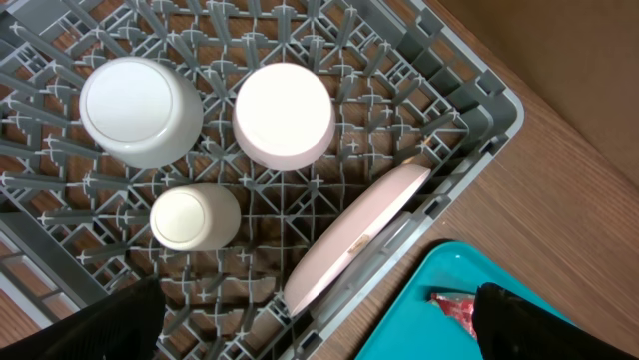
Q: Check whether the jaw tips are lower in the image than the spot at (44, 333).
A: No
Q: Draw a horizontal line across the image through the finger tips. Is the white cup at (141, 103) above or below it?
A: Above
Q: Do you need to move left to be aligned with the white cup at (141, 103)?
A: Yes
